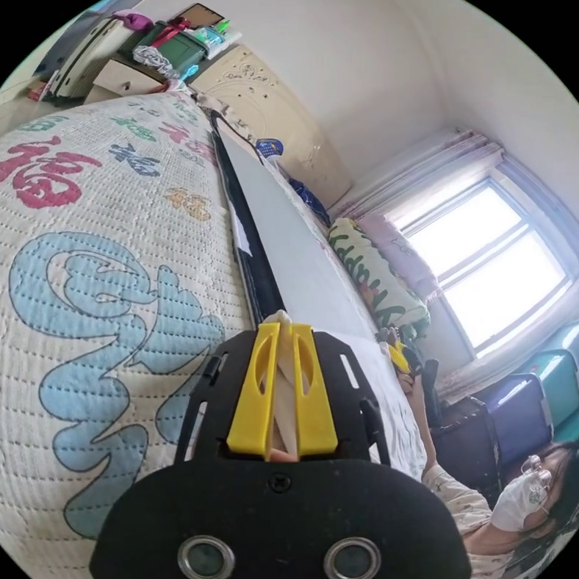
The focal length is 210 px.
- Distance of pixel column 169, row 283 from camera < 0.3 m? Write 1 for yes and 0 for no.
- 1
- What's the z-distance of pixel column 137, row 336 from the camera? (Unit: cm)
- ~12.9 cm.
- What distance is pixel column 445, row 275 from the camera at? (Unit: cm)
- ~204.0 cm.
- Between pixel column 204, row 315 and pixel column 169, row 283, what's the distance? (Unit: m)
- ~0.048 m.
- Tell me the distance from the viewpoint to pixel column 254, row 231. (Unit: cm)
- ~40.2 cm.
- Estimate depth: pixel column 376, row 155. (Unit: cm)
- ~255.3 cm.
